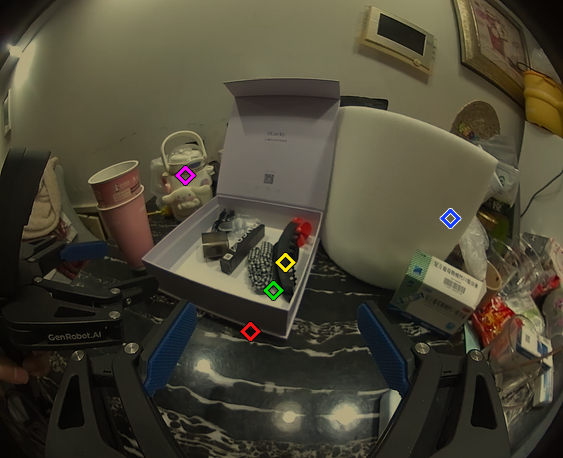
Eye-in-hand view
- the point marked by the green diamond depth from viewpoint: 12.1 inches
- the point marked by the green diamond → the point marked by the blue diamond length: 10.2 inches
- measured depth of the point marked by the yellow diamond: 12.0 inches
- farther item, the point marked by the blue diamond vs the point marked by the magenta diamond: The point marked by the magenta diamond
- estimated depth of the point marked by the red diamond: 10.0 inches
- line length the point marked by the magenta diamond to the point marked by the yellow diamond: 10.1 inches
